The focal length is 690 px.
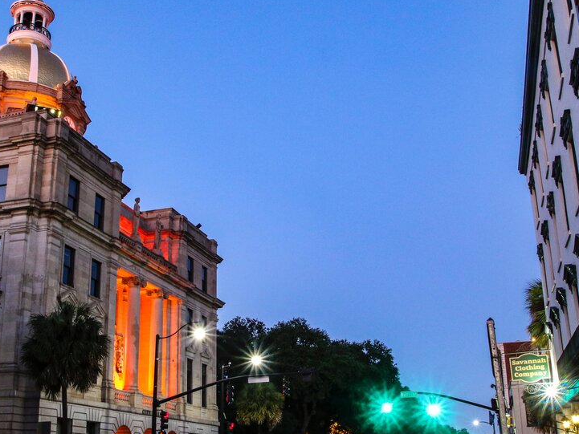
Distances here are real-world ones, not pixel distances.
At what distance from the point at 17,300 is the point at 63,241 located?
15.7ft

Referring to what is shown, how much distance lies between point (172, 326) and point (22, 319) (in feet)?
60.6

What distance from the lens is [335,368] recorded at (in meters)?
76.4

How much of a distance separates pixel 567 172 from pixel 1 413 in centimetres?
2898

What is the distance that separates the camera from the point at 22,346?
3499 centimetres

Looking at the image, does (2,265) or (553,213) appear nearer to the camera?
(553,213)

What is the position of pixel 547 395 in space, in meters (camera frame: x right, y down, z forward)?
(10.90, 7.58, 29.65)

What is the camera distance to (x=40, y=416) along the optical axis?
35302 mm

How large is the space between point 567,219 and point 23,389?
2762 centimetres

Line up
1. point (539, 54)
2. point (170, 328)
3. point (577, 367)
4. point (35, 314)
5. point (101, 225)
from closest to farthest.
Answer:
point (577, 367) → point (539, 54) → point (35, 314) → point (101, 225) → point (170, 328)

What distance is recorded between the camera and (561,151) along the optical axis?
25898 mm

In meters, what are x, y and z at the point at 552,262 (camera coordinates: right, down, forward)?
(11.74, 2.07, 31.54)

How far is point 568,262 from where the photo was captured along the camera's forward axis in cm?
2647

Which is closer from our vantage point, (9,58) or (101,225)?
(101,225)

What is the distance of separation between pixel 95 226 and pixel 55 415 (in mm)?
12440

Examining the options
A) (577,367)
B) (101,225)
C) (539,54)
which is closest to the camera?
(577,367)

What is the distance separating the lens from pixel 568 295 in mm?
27233

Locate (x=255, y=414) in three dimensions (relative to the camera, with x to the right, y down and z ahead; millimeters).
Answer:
(-3039, 17575, 60648)

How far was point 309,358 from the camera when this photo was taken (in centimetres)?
7745

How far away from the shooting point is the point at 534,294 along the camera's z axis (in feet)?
127

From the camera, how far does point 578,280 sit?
24682 millimetres

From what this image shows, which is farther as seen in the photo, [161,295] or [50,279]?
[161,295]

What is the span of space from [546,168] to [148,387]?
33.2 meters
